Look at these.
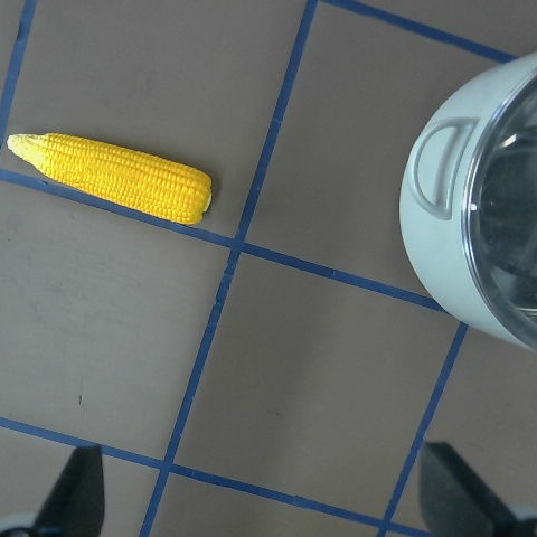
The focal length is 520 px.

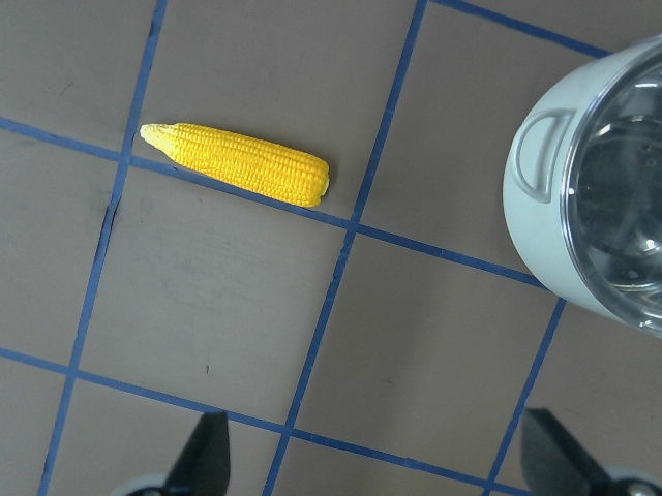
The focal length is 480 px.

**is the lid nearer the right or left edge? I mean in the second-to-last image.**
right

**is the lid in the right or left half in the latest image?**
right

